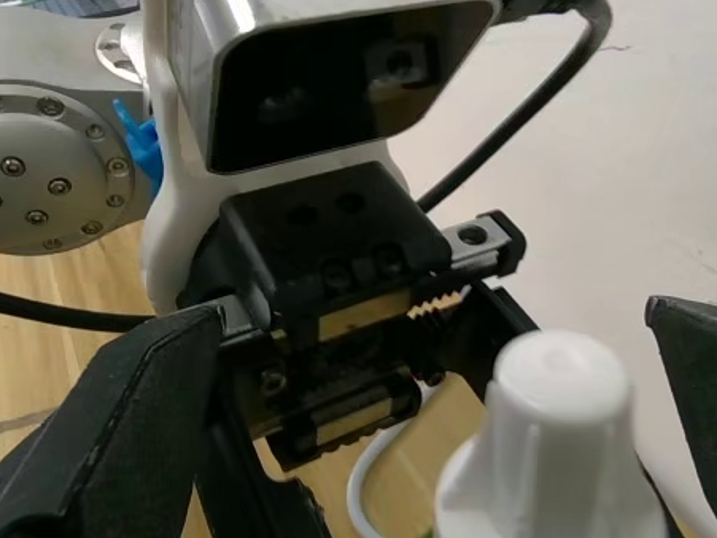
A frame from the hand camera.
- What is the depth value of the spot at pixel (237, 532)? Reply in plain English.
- Close to 10.7 cm.
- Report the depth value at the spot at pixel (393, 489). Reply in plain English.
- Looks like 33.3 cm.
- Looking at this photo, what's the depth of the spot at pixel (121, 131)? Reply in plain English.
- 18.1 cm or so.
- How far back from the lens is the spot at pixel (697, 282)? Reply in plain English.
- Close to 27.8 cm.
